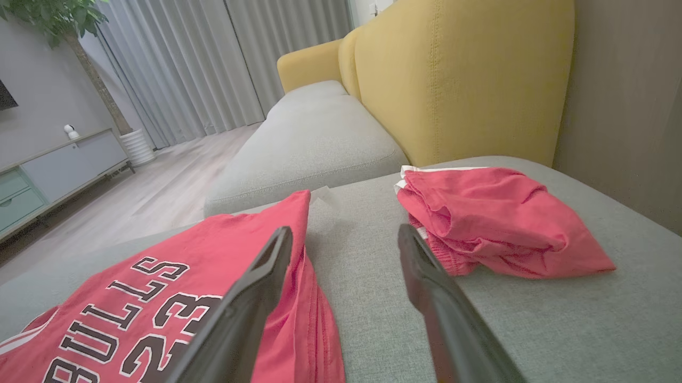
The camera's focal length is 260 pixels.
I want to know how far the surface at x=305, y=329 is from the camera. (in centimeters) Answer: About 20 centimeters.
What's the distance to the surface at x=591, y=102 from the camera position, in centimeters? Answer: The surface at x=591, y=102 sits about 49 centimeters away.
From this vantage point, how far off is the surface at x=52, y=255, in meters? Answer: 1.44 meters.
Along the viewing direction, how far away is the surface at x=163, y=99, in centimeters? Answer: 341 centimeters from the camera.
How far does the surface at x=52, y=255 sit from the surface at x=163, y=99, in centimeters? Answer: 273 centimeters
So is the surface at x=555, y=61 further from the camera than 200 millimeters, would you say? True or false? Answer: true
